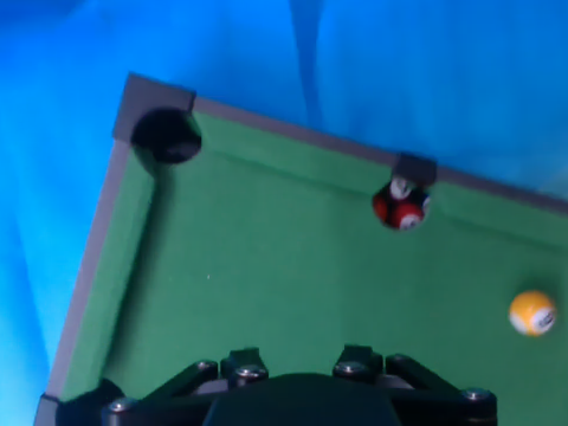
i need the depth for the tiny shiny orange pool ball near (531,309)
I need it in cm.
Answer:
It's 30.8 cm away.
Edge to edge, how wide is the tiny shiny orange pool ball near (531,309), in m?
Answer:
I'd estimate 0.026 m.
